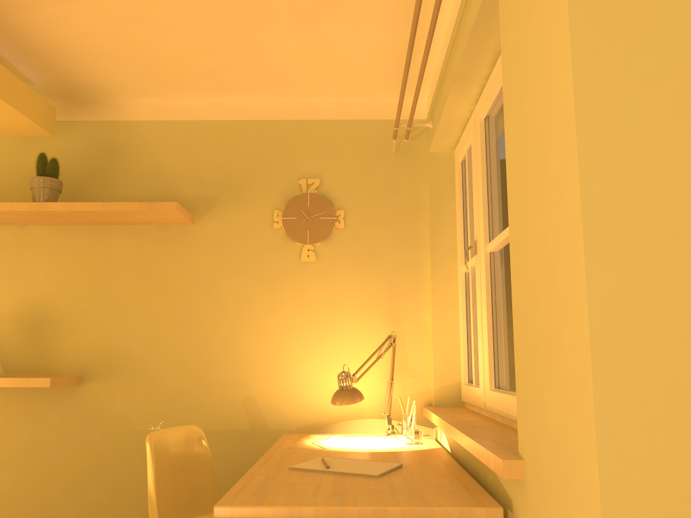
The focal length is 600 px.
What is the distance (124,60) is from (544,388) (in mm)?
2382

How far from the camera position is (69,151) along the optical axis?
123 inches

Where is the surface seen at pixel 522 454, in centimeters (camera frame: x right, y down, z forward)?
(40, 44, 134)

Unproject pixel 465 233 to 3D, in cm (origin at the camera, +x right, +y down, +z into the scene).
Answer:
(57, -12, 285)

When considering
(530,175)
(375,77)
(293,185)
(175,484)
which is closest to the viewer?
(530,175)

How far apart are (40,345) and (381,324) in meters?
1.69

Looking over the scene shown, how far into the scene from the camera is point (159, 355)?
2.95 m

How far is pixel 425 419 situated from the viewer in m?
2.88

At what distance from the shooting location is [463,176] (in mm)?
2901

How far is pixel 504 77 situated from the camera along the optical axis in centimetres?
150

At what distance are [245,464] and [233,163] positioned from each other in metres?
1.50

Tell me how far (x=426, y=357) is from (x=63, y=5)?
7.12 feet

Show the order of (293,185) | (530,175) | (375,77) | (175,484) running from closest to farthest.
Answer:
(530,175) < (175,484) < (375,77) < (293,185)

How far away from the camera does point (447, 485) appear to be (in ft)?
5.36

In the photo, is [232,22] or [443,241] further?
[443,241]

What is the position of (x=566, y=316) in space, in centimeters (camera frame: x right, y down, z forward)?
(39, 10, 106)

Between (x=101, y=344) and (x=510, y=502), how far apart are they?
2.21m

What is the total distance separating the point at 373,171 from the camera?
3.09 metres

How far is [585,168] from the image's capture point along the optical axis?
100cm

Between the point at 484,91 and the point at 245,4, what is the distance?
977 mm

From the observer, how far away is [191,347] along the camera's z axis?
9.68ft

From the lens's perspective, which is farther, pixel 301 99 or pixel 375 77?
pixel 301 99

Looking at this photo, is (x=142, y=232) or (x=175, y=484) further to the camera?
(x=142, y=232)
